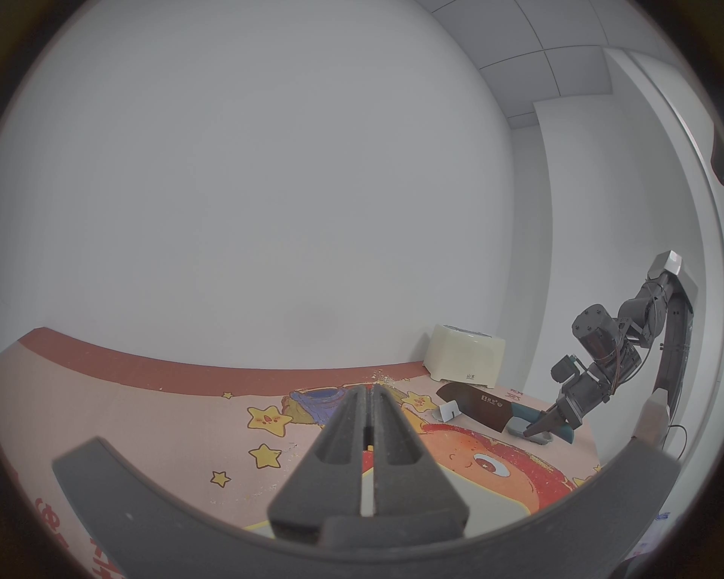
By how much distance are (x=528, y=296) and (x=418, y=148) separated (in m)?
1.14

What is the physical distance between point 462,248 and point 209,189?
857mm

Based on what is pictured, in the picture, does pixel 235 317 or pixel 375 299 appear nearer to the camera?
pixel 235 317

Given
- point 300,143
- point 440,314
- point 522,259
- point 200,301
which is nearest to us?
point 200,301

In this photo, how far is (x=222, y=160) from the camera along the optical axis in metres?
0.27

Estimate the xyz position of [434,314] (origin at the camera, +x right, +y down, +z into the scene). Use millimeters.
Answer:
(271, 98, 689)

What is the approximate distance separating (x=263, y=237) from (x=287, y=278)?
92 mm

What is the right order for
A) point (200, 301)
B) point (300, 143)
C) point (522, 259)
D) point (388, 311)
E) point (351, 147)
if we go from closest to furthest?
point (200, 301) < point (300, 143) < point (351, 147) < point (388, 311) < point (522, 259)

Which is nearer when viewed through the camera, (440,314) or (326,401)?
(326,401)

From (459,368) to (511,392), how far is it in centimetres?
22.5

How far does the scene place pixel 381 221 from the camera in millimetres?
498

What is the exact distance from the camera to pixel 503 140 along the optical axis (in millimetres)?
1022

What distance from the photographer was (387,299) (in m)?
0.54

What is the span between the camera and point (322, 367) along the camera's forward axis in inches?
17.53

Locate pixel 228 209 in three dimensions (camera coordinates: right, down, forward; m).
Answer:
(-0.237, -0.143, 0.297)

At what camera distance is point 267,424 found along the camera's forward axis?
21.7cm

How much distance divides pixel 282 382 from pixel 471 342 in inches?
20.01

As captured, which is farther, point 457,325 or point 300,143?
point 457,325

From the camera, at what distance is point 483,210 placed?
854 millimetres

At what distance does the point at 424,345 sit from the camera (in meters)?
0.68

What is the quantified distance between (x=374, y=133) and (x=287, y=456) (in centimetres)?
68.9

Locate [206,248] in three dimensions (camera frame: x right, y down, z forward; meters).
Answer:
(-0.269, -0.068, 0.284)

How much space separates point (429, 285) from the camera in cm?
65.0
